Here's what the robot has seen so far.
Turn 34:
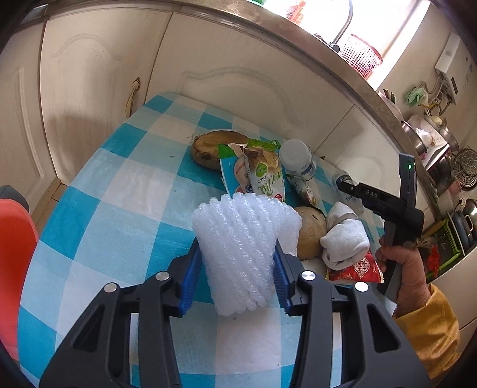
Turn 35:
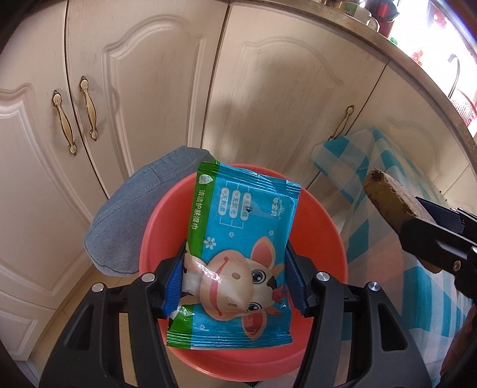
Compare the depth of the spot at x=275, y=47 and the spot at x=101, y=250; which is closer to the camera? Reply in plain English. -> Pretty sure it's the spot at x=101, y=250.
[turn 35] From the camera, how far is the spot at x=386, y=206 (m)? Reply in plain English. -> The spot at x=386, y=206 sits about 0.073 meters away.
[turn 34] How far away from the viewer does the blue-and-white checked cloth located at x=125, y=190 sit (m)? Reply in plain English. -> About 0.138 meters.
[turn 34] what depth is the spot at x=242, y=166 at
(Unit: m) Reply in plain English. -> 0.183 meters from the camera.
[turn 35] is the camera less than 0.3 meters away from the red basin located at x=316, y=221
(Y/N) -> Y.
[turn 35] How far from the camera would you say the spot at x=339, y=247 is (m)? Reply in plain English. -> The camera is 0.179 meters from the spot at x=339, y=247.
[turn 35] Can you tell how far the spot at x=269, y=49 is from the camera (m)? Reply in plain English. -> Roughly 0.347 meters.
